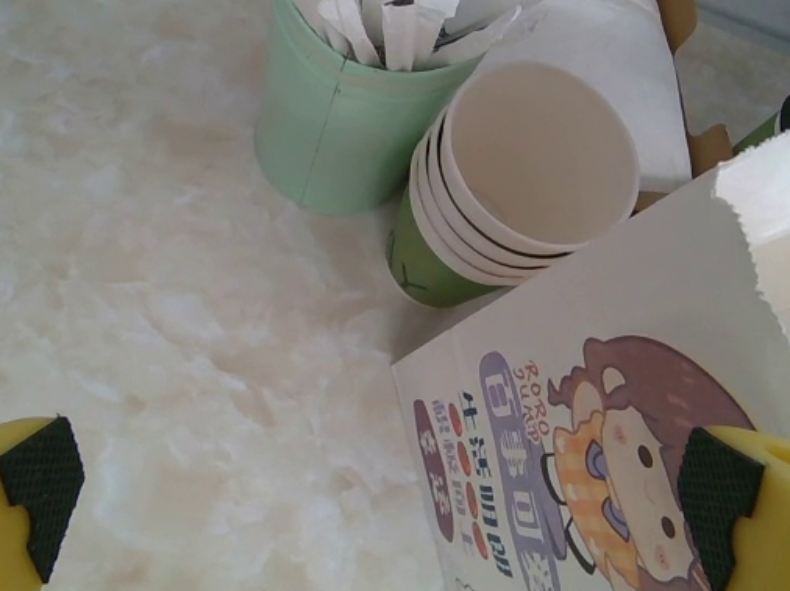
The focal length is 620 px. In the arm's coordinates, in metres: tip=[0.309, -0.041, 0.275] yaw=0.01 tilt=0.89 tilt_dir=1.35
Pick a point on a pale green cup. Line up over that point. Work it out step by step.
Pale green cup: at (342, 123)
Spot straight below the gripper: (250, 478)
Error right in the picture: about 0.022 m
Error up in the picture: about 0.155 m
Picture right, in the arm's axes = (cos(yaw), sin(yaw)) = (cos(0.01), sin(0.01)) = (1.000, 0.010)
Picture up, in the arm's axes = (-sin(yaw), cos(yaw)) = (-0.010, 1.000)
Move = error right * picture right + error up * picture up = 0.022 * (1.000, 0.010) + 0.155 * (-0.010, 1.000) = (0.020, 0.155) m
Goal = tip + move = (0.309, -0.041) + (0.020, 0.155) = (0.329, 0.114) m
Length of the move = sqrt(0.020^2 + 0.155^2) = 0.156 m
Lined up to begin with (within 0.02 m)? 0.156 >= 0.02, so no
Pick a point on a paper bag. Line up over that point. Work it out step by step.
Paper bag: at (553, 407)
Spot straight below the gripper: (250, 478)
Error right in the picture: about 0.079 m
Error up in the picture: about 0.019 m
Picture right, in the arm's axes = (cos(yaw), sin(yaw)) = (cos(0.01), sin(0.01)) = (1.000, 0.010)
Picture up, in the arm's axes = (-sin(yaw), cos(yaw)) = (-0.010, 1.000)
Move = error right * picture right + error up * picture up = 0.079 * (1.000, 0.010) + 0.019 * (-0.010, 1.000) = (0.079, 0.020) m
Goal = tip + move = (0.309, -0.041) + (0.079, 0.020) = (0.388, -0.021) m
Length of the move = sqrt(0.079^2 + 0.020^2) = 0.081 m
Lined up to begin with (within 0.02 m)? 0.081 >= 0.02, so no
